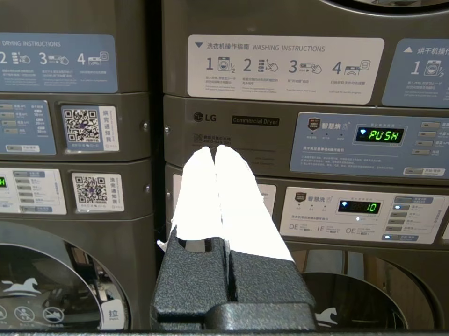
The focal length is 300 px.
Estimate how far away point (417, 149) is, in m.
0.486
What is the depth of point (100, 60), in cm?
51.2
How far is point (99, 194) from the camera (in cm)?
62.0
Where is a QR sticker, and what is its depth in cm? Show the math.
Pixel: (97, 187)
Edges: (75, 192), (122, 191)
Apparent size = √((122 − 75)² + (192 − 191)²) = 47 px
True size ≈ 9.7 cm
Distance = focal length × true size / apparent size = 300 × 9.7 / 47 = 61.9 cm
